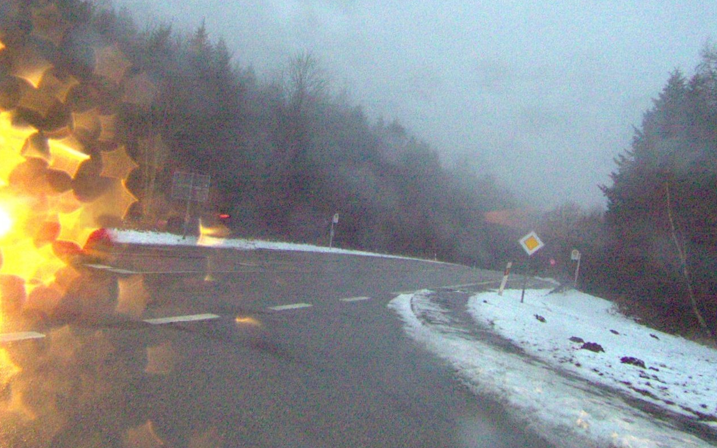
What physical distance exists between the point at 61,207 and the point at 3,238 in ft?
5.27

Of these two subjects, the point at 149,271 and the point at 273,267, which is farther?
the point at 273,267

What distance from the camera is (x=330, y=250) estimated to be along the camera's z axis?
154 feet

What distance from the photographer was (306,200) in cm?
5691

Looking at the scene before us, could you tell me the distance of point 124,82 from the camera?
3292 centimetres

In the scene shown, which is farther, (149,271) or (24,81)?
(24,81)

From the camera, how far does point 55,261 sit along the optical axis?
1166cm

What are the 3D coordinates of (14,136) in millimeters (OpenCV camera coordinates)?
(-19166, -4704, 30409)

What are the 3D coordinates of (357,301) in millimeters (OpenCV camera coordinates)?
(-27, 1703, 12828)

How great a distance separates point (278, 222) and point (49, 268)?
148ft

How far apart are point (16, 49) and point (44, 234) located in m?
26.8

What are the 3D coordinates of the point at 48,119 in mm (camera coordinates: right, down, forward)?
(-18590, -6000, 32769)

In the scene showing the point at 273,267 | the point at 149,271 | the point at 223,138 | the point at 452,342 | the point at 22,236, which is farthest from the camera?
the point at 223,138

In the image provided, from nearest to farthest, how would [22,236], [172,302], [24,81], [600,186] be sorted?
1. [172,302]
2. [22,236]
3. [24,81]
4. [600,186]

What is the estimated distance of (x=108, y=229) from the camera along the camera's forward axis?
12.7 meters

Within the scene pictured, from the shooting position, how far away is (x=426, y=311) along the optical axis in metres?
12.0

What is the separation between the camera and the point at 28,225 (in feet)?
35.8

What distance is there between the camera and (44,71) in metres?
29.0

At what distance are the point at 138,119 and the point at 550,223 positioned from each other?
2323 cm

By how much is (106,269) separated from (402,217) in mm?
60543

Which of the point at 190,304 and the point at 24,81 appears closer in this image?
the point at 190,304

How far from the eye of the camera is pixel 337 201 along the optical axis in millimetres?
66561

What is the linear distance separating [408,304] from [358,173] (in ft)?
154
